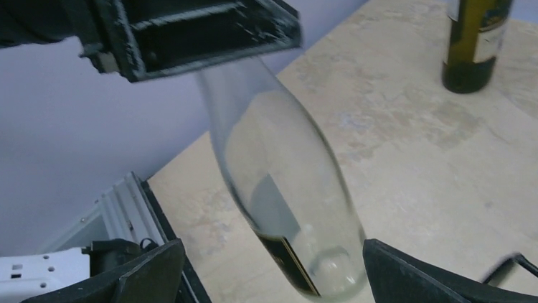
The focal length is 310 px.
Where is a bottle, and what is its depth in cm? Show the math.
Pixel: (478, 8)
Edge pixels: (449, 39), (501, 43)
Size in the image = sqrt((501 - 449)**2 + (43 - 39)**2) = 52 px
Physical size ~ 6.9 cm
Distance = focal length * physical size / size in the image = 310 * 6.9 / 52 = 41.1 cm
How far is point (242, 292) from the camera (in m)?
0.450
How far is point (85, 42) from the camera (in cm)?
14.1
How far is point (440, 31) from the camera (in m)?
0.594
